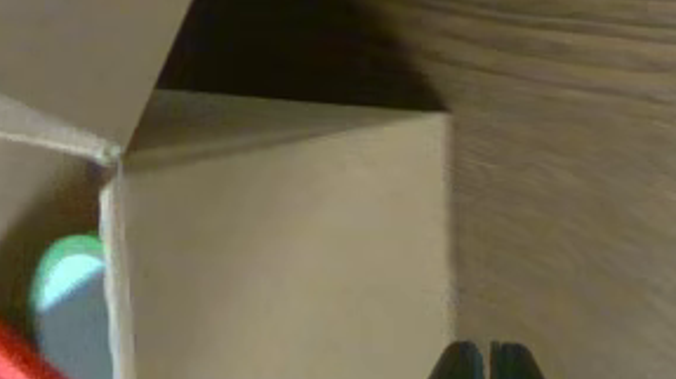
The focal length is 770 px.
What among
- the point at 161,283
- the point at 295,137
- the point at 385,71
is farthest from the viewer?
the point at 385,71

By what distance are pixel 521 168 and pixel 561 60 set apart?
0.105 feet

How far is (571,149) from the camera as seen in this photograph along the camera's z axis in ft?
0.62

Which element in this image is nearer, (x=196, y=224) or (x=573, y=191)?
(x=196, y=224)

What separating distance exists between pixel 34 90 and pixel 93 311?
14.8 centimetres

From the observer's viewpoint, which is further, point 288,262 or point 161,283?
point 288,262

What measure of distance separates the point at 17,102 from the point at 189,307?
0.161 ft

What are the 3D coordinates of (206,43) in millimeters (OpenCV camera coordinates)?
(-46, -53, 285)

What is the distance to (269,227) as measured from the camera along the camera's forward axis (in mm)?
170

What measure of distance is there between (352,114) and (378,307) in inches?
1.98

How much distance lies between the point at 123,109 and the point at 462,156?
4.04 inches

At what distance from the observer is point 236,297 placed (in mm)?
165

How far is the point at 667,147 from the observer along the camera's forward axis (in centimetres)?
17.1

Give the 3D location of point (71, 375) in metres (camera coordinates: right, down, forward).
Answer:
(-0.085, 0.060, 0.281)

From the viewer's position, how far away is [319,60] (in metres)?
0.25

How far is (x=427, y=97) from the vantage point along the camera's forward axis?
0.719 feet

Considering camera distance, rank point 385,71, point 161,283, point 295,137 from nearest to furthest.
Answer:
point 161,283
point 295,137
point 385,71

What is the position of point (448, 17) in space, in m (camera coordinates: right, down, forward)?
(0.031, -0.048, 0.209)

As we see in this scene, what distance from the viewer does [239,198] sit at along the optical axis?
0.16 metres

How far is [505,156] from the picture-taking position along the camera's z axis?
0.20 meters

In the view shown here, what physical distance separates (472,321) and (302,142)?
0.269 feet

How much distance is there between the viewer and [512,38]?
0.641 ft

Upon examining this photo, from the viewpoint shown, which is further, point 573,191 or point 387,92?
point 387,92
